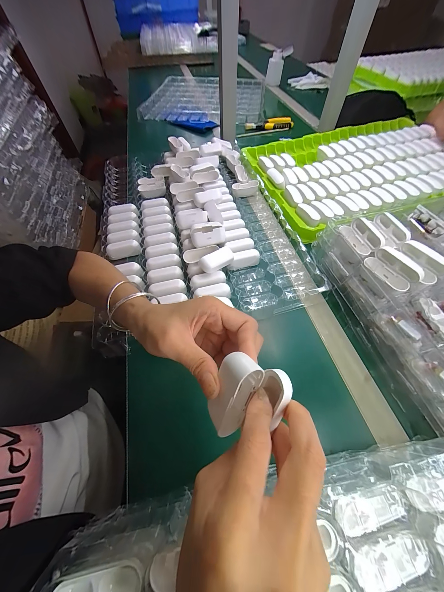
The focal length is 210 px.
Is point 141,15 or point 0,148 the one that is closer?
point 0,148

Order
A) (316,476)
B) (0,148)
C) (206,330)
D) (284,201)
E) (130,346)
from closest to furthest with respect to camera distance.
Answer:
(316,476) < (206,330) < (130,346) < (284,201) < (0,148)

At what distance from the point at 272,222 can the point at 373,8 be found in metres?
0.49

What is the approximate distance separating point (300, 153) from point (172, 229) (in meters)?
0.45

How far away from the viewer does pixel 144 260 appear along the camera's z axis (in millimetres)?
406

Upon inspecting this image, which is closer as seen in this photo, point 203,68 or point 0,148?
point 0,148

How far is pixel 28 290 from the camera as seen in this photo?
0.25 meters

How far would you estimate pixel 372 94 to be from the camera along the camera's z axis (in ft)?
2.21

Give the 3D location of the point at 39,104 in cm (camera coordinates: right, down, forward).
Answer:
(-67.6, -70.7, 78.4)

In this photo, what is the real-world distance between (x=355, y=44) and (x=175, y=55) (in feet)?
4.21

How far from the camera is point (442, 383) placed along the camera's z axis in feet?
0.83

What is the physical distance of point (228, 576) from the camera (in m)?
0.08

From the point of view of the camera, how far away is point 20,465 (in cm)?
20.3

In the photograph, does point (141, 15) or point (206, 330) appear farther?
point (141, 15)

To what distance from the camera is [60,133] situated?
1819 millimetres

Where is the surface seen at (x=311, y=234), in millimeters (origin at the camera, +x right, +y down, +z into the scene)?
(185, -127, 436)

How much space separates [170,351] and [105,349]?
205mm

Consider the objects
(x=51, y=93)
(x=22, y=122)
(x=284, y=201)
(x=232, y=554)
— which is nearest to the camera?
(x=232, y=554)

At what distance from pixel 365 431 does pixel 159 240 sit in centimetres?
44.3

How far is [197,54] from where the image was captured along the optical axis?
1262mm

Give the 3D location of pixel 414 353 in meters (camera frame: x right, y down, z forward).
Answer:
(0.251, 0.075, 0.277)

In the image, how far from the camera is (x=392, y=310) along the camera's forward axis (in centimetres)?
30.5

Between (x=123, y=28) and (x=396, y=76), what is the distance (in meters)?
1.81
